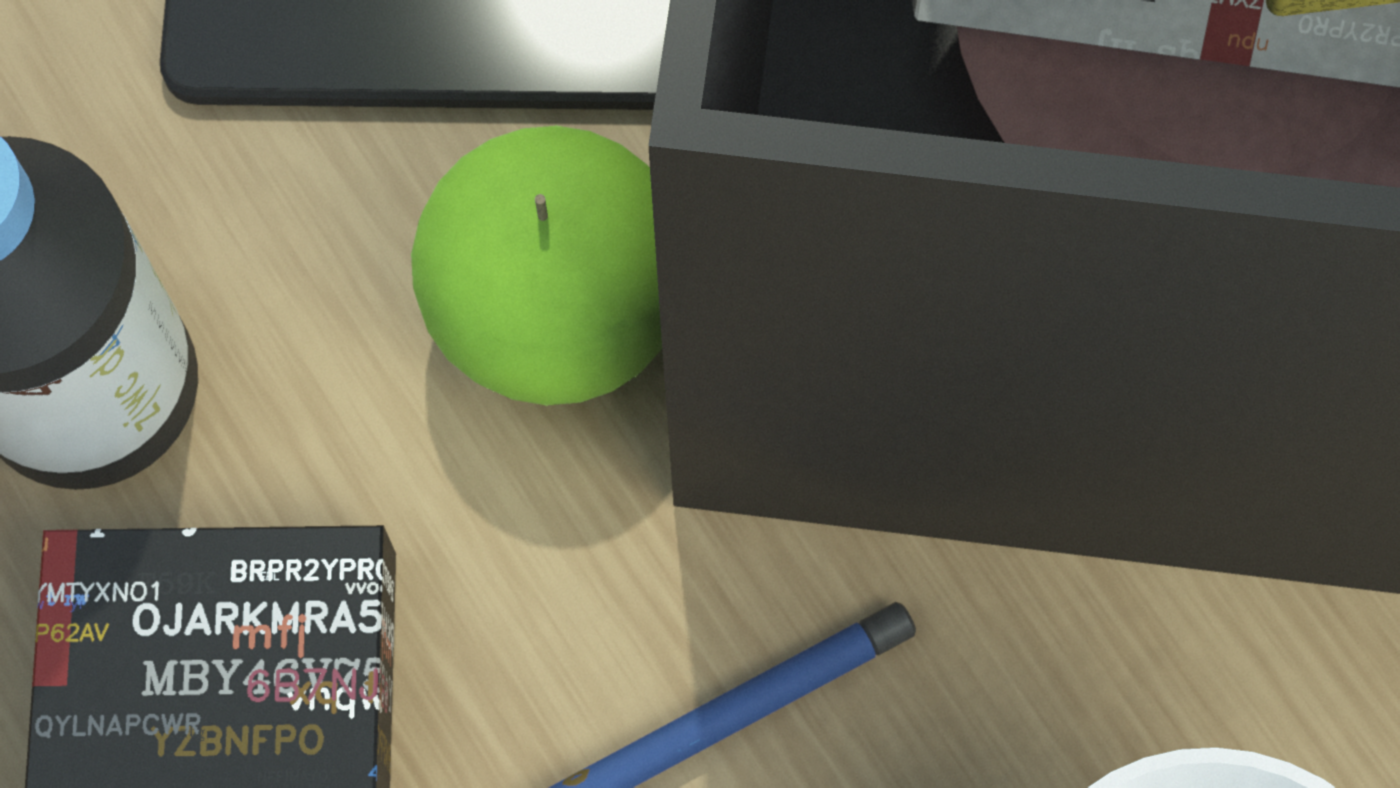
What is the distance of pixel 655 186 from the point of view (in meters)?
0.48

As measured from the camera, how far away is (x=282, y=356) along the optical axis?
2.248 ft

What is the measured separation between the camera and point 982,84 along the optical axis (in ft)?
2.24

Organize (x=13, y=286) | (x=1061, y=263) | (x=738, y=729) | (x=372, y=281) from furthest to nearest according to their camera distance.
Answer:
1. (x=372, y=281)
2. (x=738, y=729)
3. (x=13, y=286)
4. (x=1061, y=263)

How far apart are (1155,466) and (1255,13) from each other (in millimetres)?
125

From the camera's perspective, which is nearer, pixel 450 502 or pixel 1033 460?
pixel 1033 460

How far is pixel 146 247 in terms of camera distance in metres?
0.69

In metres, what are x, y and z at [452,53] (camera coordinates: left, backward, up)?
(0.066, -0.704, 0.090)

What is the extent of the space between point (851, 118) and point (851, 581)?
4.93 inches

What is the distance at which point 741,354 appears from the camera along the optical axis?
1.825 feet

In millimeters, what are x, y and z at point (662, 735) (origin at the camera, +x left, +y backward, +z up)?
(9, -642, -83)

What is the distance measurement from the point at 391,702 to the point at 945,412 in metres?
0.17

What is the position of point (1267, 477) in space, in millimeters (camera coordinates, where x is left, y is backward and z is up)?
(-126, -588, -19)

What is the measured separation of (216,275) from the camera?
693 mm

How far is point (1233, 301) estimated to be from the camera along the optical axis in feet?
1.62

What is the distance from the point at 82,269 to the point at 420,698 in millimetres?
140

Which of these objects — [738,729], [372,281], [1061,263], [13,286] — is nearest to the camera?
[1061,263]

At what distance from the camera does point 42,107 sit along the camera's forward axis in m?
0.71

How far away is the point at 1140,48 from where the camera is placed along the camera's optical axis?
2.121 ft

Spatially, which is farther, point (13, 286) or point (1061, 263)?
point (13, 286)

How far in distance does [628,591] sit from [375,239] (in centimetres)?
11.7

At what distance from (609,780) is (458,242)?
134 mm

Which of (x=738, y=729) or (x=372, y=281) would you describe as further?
(x=372, y=281)
